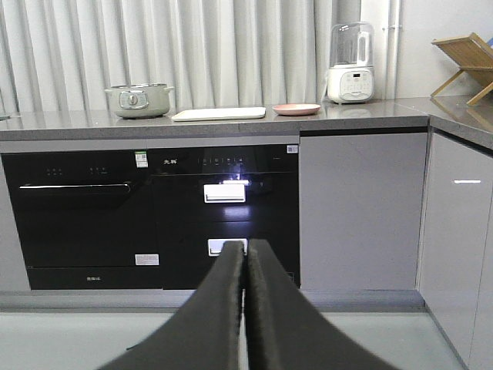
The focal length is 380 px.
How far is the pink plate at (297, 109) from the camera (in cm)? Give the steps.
True span ~ 17.7 cm
Endpoints: (273, 109), (318, 109)
Span in the image = 318 - 273 = 45 px
Depth = focal length * true span / span in the image = 380 * 17.7 / 45 = 149.5 cm
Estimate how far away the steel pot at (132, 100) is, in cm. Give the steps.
True span ~ 25.1 cm
Endpoints: (109, 102), (168, 99)
Span in the image = sqrt((168 - 109)**2 + (102 - 99)**2) = 59 px
Depth = focal length * true span / span in the image = 380 * 25.1 / 59 = 161.7 cm
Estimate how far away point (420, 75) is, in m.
1.92
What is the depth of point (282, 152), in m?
1.45
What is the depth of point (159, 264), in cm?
162.1
